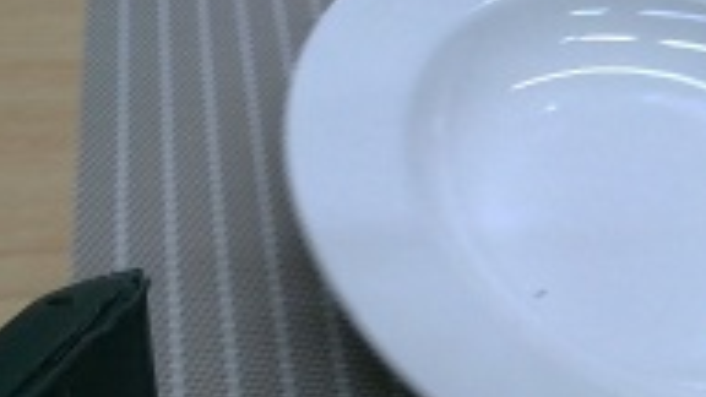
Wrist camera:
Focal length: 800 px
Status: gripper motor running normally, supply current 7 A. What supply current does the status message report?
The status message reports a supply current of 7 A.

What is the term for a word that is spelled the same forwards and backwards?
A palindrome

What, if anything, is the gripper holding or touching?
No held object is visible.

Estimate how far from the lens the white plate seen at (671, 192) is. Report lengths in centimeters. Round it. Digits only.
22

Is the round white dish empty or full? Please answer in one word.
Empty

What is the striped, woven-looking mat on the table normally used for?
It is normally used to protect the table surface beneath tableware during a meal.

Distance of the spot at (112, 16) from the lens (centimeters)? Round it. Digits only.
28

